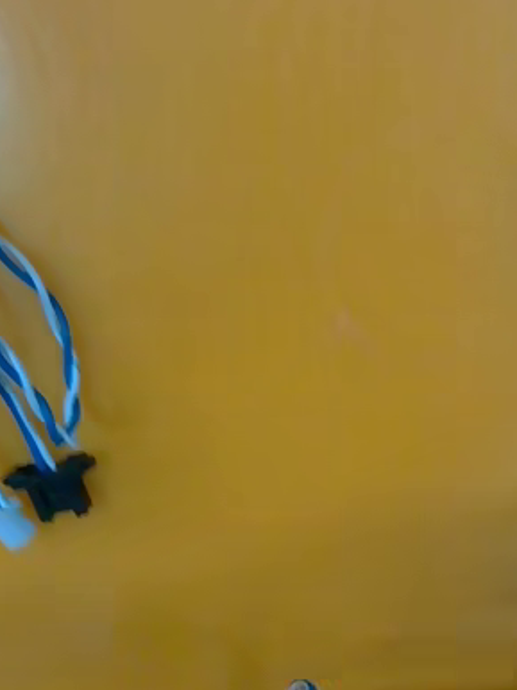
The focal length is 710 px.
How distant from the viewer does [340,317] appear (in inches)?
4.44

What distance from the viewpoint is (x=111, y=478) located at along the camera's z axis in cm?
12.3

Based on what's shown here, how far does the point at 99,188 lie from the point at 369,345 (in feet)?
0.16

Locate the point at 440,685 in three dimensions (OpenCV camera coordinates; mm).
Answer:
(36, 67, 133)

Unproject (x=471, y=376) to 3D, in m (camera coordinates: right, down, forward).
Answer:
(0.035, 0.005, 0.115)

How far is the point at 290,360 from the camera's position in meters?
0.12

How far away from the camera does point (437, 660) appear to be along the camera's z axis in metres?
0.13

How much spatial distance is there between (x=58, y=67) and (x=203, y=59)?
0.81 inches

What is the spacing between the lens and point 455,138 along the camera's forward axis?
10.5 centimetres

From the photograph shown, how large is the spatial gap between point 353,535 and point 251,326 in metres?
0.04

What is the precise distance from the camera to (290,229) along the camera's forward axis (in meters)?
0.11

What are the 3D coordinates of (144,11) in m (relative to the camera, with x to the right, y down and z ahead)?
(-0.016, -0.046, 0.102)

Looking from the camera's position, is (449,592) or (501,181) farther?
(449,592)

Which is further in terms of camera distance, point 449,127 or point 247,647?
point 247,647

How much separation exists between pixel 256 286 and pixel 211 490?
1.45 inches

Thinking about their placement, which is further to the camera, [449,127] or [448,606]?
[448,606]

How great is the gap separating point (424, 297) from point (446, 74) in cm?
3.3

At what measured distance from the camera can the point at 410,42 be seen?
0.333ft

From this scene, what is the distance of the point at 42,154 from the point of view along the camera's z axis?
108 mm

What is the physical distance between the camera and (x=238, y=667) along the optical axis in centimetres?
13.3
